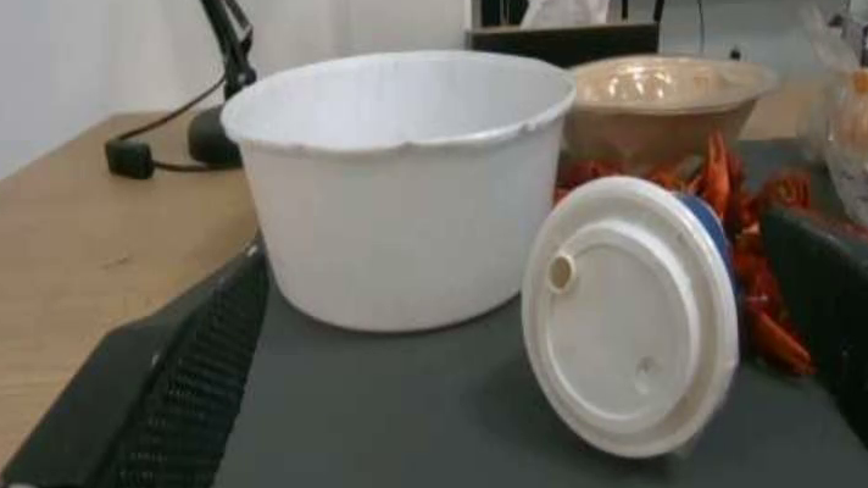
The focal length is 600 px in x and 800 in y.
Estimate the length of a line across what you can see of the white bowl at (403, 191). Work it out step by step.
True span ~ 17.2 cm
Edge pixels: (252, 196), (551, 187)
Span in the image = sqrt((551 - 252)**2 + (196 - 187)**2) = 299 px
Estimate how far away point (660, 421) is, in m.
0.227
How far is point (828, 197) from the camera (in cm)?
45.5
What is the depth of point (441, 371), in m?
0.306
